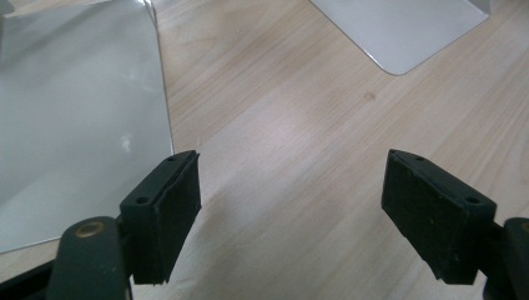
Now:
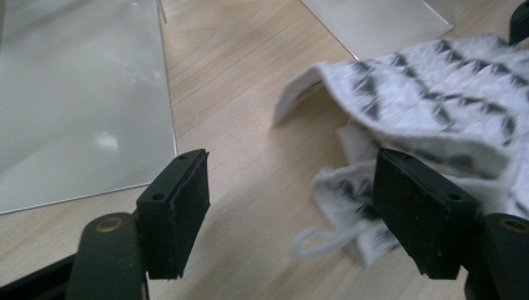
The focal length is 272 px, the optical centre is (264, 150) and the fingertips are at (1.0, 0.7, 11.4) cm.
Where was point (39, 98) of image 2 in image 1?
[36, 123]
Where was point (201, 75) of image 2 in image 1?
[202, 91]
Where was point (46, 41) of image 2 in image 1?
[43, 64]
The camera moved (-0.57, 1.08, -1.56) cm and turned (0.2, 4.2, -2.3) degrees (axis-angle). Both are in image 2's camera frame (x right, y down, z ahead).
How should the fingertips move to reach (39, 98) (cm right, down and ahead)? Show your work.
In image 1: (36, 123)
Lens distortion: small
With the camera's turn undone = (36, 123) rotated by (-0.2, -4.2, 2.3) degrees = (1, 112)
Parallax in x = 1 - 39 = -38 px
Pixels from centre = 1 - 264 = -263 px
Depth = (focal length * move right - pixels from centre * move ahead) / parallax = (272 * (-0.57) - (-263) * (-1.56)) / (-38) = (-155.04 - 410.28) / (-38) = -565.32 / (-38) = 14.9 cm
Right of the camera ≈ -12.5 cm
Down from the camera ≈ -2.9 cm
Offset = (right, down, depth) - fingertips = (-12.5, -2.9, 14.9) - (1.0, 0.7, 11.4) = (-13.5, -3.6, 3.5) cm
If I closed now, would that point be between the fingertips? no
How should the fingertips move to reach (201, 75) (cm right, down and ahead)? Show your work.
In image 1: (202, 91)
Lens distortion: small
With the camera's turn undone = (202, 91) rotated by (-0.2, -4.2, 2.3) degrees = (183, 88)
Parallax in x = 183 - 201 = -18 px
Pixels from centre = 183 - 264 = -81 px
Depth = (focal length * move right - pixels from centre * move ahead) / parallax = (272 * (-0.57) - (-81) * (-1.56)) / (-18) = (-155.04 - 126.36) / (-18) = -281.4 / (-18) = 15.6 cm
Right of the camera = (x - centre x) * depth / focal length = (201 - 264) * 15.6 / 272 = -3.6 cm
Down from the camera = (y - centre y) * depth / focal length = (75 - 150) * 15.6 / 272 = -4.3 cm
Offset = (right, down, depth) - fingertips = (-3.6, -4.3, 15.6) - (1.0, 0.7, 11.4) = (-4.6, -5.0, 4.2) cm
If I closed now, would that point be between the fingertips? no
